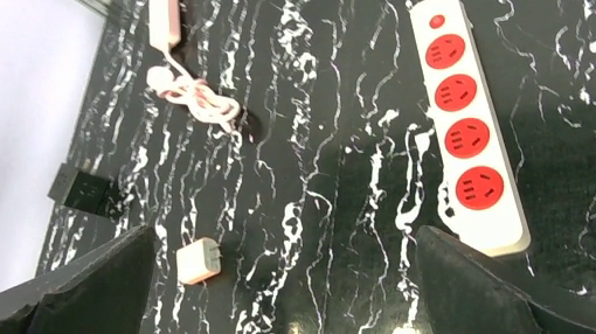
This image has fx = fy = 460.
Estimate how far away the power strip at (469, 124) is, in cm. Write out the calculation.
Actual span: about 4.9 cm
Opposite edges: (436, 133), (496, 117)
Apparent span = sqrt((496 - 436)^2 + (133 - 117)^2) = 62 px
Distance from the camera = focal length * actual span / apparent span = 460 * 4.9 / 62 = 36.4 cm
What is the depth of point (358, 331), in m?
0.411
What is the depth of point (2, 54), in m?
0.825
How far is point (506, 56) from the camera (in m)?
0.409
